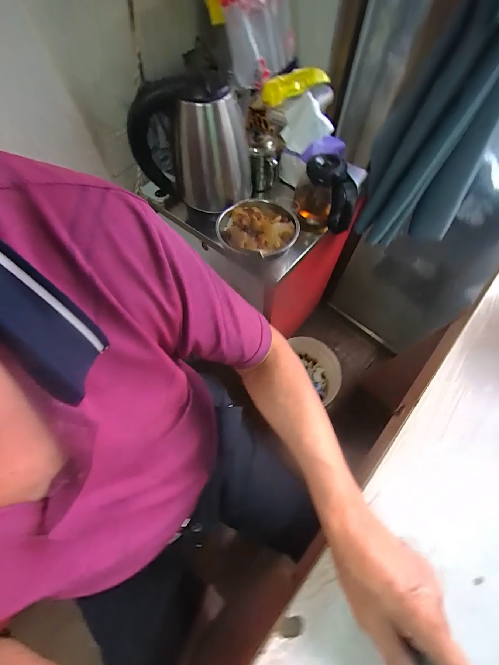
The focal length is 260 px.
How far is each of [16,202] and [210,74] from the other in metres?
0.51

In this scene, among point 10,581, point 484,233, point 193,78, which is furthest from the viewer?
point 484,233

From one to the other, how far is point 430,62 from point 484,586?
690 millimetres

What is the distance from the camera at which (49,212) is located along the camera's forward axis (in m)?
0.16

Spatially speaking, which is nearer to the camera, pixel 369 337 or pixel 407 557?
pixel 407 557

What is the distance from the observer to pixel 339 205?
0.53 metres

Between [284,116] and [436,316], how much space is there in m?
1.01

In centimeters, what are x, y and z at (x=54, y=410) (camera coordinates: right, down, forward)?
(-12.0, 4.8, 15.8)

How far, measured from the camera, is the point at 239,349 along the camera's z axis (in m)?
0.30

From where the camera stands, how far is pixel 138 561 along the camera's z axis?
0.31 meters

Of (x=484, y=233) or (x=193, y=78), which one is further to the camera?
(x=484, y=233)

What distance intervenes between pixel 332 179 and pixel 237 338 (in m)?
0.40

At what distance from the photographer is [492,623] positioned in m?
0.27

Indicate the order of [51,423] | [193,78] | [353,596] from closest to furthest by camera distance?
[51,423]
[353,596]
[193,78]

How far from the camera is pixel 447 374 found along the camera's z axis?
371 mm

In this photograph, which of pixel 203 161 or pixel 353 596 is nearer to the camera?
pixel 353 596

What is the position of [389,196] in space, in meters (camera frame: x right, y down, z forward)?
(0.286, -0.277, 0.528)

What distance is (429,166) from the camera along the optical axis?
1.449 feet

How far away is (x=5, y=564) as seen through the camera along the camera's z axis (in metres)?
0.18

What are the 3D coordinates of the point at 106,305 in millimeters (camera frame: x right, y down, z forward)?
(-99, -19, 178)

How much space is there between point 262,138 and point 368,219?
0.31 metres

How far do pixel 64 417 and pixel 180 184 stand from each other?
510 mm

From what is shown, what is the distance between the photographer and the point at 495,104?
1.226 ft
